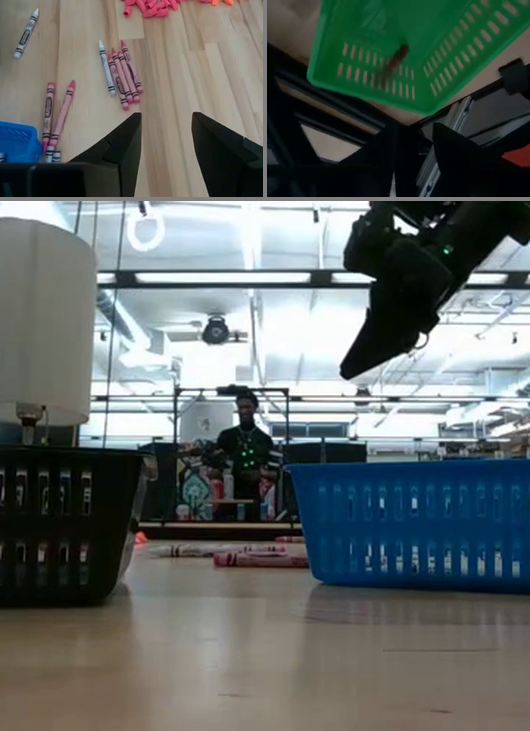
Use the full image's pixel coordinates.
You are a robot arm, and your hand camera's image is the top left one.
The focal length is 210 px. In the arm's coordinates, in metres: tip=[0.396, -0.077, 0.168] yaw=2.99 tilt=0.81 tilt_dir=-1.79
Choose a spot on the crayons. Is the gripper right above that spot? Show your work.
Crayons: pixel (120, 76)
Spot straight below the gripper: (146, 157)
Offset right in the picture ~ -0.040 m
Offset up in the picture ~ 0.110 m
Picture right, in the arm's axes = (cos(yaw), sin(yaw)) = (cos(2.99), sin(2.99)) = (-0.989, 0.151)
Picture up, in the arm's axes = (-sin(yaw), cos(yaw)) = (-0.151, -0.989)
Move = offset right * picture right + offset up * picture up = -0.040 * (-0.989, 0.151) + 0.110 * (-0.151, -0.989) = (0.023, -0.115) m
Target = tip + move = (0.396, -0.077) + (0.023, -0.115) = (0.419, -0.192) m
Distance to move = sqrt(0.023**2 + (-0.115)**2) = 0.117 m
Lined up (within 0.02 m)? 0.117 >= 0.02, so no
